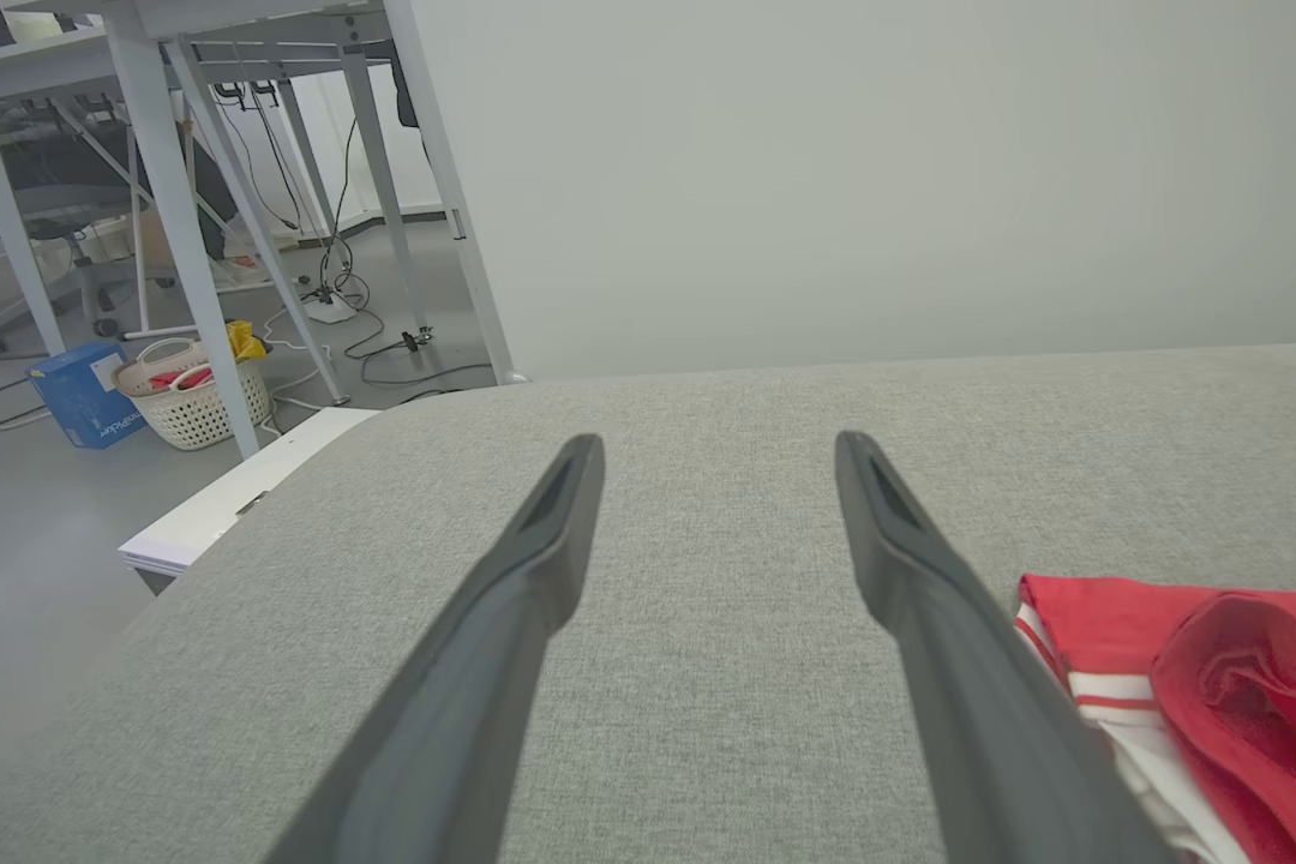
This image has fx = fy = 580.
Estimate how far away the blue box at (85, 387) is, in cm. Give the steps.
True size ≈ 23.4 cm
Edges: (70, 350), (110, 445)
Apparent size = √((110 - 70)² + (445 - 350)²) = 103 px
Depth = focal length · true size / apparent size = 580 · 23.4 / 103 = 131.8 cm
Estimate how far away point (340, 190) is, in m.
2.621
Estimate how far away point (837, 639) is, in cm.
23.6
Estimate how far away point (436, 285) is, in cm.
210.2
